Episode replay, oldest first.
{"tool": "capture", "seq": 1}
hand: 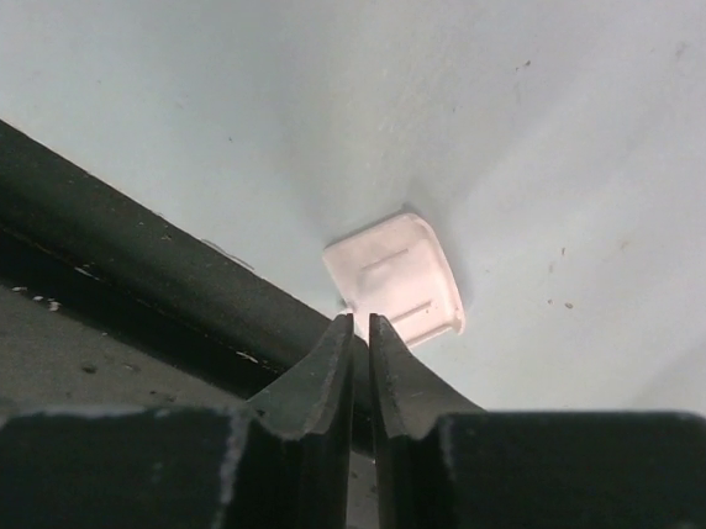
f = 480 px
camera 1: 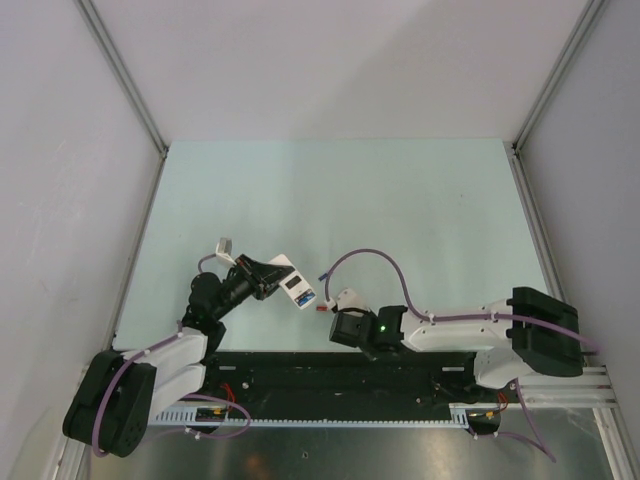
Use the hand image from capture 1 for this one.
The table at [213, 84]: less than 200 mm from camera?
yes
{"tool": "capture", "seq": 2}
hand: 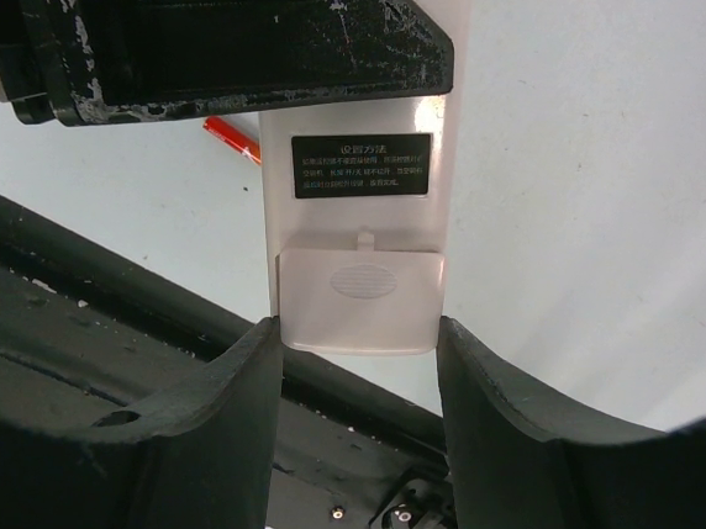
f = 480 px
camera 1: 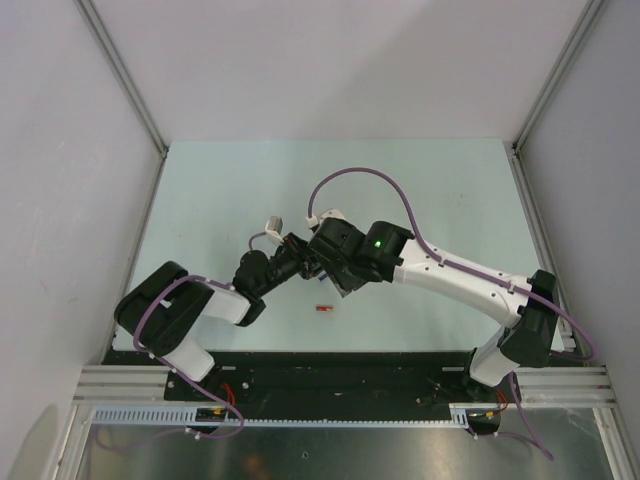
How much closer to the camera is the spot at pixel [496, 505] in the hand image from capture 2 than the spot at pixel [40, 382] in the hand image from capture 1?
77 mm
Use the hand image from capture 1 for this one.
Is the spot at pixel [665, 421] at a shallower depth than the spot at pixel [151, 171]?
yes
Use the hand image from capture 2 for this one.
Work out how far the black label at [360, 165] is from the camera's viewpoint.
133 mm
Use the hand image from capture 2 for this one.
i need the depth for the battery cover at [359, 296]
146 mm
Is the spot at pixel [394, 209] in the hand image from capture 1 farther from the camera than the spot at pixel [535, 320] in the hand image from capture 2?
no
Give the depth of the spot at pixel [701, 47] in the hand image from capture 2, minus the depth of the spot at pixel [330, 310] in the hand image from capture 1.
134 mm
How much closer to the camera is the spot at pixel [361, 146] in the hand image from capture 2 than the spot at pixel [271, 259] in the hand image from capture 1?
21 mm
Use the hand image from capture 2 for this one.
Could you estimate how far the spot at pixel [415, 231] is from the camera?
140 mm
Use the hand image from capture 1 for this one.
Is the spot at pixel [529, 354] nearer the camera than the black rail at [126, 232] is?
no
